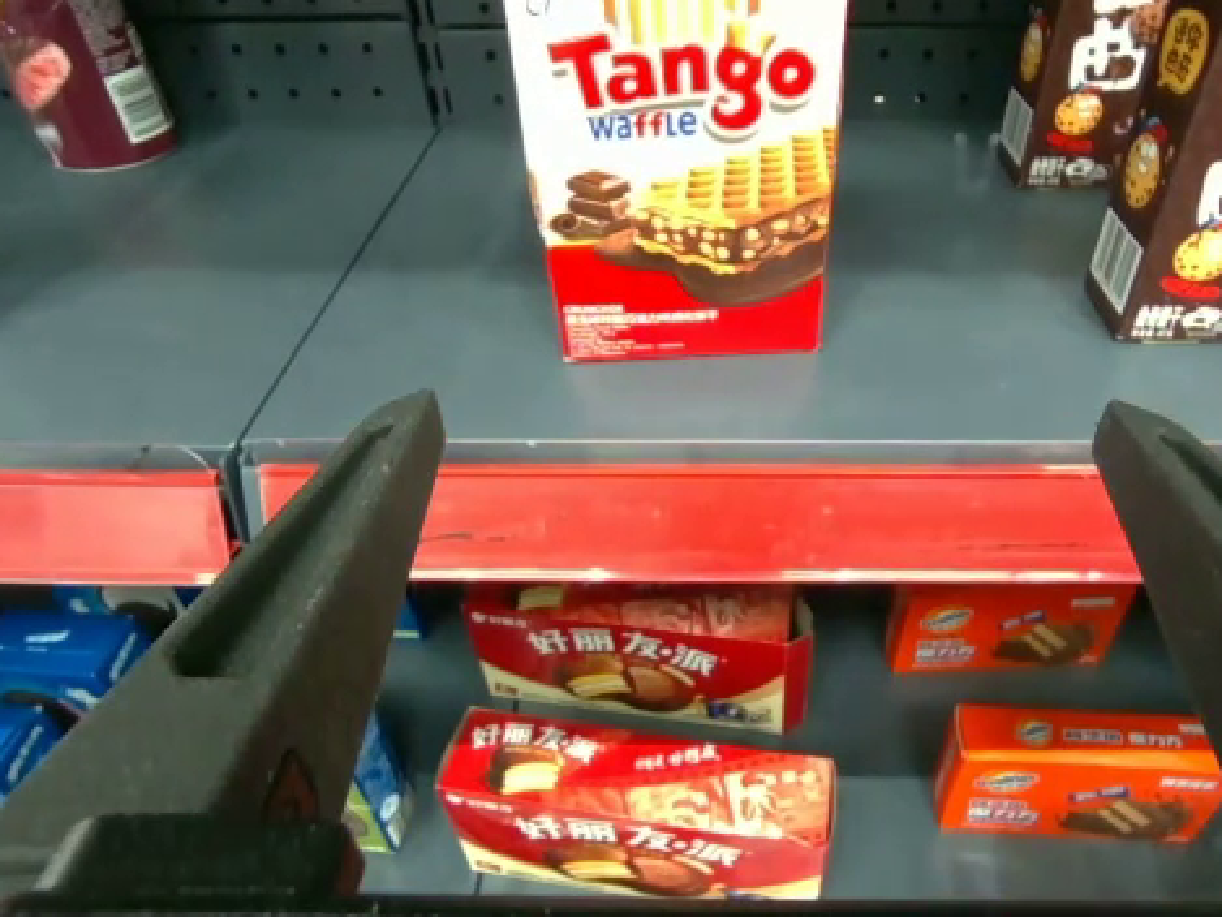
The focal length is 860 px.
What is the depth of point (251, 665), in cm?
7.9
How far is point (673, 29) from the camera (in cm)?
25.5
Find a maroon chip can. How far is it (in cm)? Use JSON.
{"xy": [56, 27], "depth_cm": 41.5}
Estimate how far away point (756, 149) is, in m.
0.287
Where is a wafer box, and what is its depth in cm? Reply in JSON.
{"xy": [595, 808], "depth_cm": 50.3}
